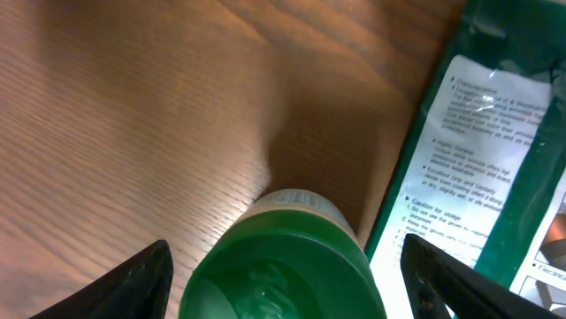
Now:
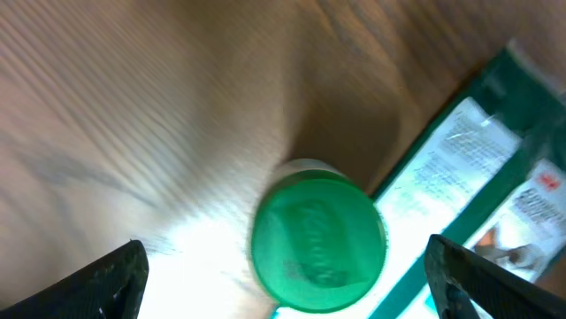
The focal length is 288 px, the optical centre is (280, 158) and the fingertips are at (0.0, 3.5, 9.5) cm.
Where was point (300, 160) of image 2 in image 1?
[276, 193]
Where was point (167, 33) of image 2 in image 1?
[88, 106]
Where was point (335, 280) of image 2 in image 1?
out of view
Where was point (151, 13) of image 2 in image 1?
[67, 92]
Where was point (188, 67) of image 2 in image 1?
[120, 135]
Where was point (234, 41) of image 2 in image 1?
[159, 89]
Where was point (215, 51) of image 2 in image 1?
[141, 108]
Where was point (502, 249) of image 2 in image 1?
out of view
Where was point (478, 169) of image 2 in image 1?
[505, 143]
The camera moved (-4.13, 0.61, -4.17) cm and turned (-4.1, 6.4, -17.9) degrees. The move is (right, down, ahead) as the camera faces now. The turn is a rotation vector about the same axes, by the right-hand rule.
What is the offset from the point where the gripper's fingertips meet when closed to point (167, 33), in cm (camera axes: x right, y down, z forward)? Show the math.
In image 1: (88, 106)
Lens distortion: small
Without the rotation = (88, 106) rotated by (4.1, -6.4, 17.9) degrees = (65, 11)
Shift in x = 65 - 167 = -102 px
Pixels from centre = 65 - 280 = -215 px
Depth = (focal length * move right - pixels from centre * move ahead) / shift = (288 * (-4.13) - (-215) * (-4.17)) / (-102) = (-1189.44 - 896.55) / (-102) = -2085.99 / (-102) = 20.5 cm
Right of the camera = (x - centre x) * depth / focal length = (167 - 280) * 20.5 / 288 = -8.0 cm
Down from the camera = (y - centre y) * depth / focal length = (33 - 158) * 20.5 / 288 = -8.9 cm
From the fingertips = (right, down, depth) - fingertips = (-8.0, -8.9, 20.5) - (0.0, 3.5, 9.5) = (-8.0, -12.4, 11.0) cm
Is that point where the fingertips would close? no
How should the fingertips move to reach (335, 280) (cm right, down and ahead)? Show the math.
In image 1: out of view, so can't triangulate
Estimated depth ≈ 13.7 cm
Right of the camera = (x - centre x) * depth / focal length = (335 - 280) * 13.7 / 288 = 2.6 cm
Down from the camera = (y - centre y) * depth / focal length = (280 - 158) * 13.7 / 288 = 5.8 cm
From the fingertips = (right, down, depth) - fingertips = (2.6, 5.8, 13.7) - (0.0, 3.5, 9.5) = (2.6, 2.3, 4.2) cm
Is that point where the fingertips would close? no
